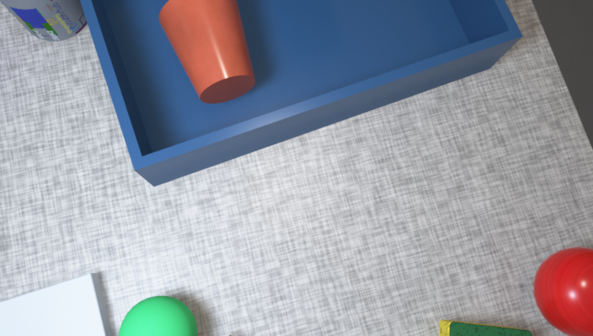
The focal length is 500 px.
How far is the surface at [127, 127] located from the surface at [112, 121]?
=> Approx. 8.9 cm.
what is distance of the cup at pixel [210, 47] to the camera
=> Approx. 45.9 cm.
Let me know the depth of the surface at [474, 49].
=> Approx. 47.2 cm.
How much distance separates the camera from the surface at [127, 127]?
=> Approx. 43.8 cm.
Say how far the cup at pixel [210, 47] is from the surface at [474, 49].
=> Approx. 24.7 cm.
